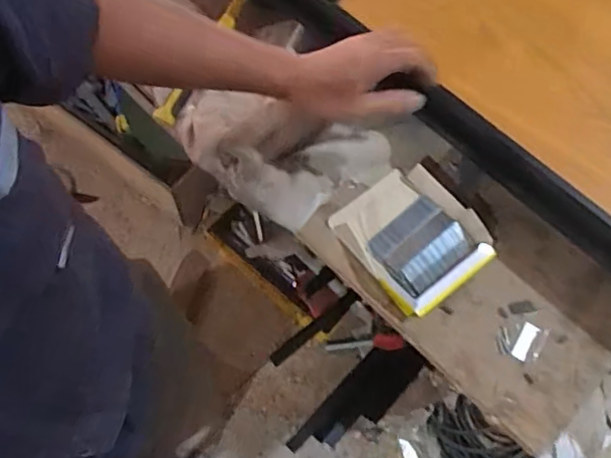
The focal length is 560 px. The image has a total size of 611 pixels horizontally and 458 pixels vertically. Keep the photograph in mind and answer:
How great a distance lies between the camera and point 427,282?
66.6cm

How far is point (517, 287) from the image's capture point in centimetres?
67.8

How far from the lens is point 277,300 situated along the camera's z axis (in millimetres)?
1501

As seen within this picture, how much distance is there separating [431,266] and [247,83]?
0.992ft

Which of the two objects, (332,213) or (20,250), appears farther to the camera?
(332,213)

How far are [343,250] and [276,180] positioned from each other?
0.388 feet

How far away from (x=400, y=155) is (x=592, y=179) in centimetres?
23.0

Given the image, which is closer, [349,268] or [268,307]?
[349,268]

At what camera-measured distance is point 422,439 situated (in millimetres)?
1394

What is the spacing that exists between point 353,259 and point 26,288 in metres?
0.435

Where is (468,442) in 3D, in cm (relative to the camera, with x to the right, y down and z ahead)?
(39.9, 52.2, 137.8)

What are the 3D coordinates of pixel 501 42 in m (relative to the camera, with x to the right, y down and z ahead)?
(0.232, -0.220, 0.667)

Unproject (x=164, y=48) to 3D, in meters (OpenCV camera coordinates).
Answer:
(-0.130, -0.166, 0.520)

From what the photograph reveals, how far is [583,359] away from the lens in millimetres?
653

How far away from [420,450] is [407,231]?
0.899 m

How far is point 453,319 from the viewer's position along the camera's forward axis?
662mm

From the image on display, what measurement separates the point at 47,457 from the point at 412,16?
0.582 m

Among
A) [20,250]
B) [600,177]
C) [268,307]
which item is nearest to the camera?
[20,250]

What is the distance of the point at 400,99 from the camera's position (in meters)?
0.572

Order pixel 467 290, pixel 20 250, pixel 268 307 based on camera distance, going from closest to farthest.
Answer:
pixel 20 250, pixel 467 290, pixel 268 307

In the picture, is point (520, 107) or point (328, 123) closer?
point (520, 107)

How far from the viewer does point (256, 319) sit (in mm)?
1518

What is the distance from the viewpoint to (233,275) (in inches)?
62.28
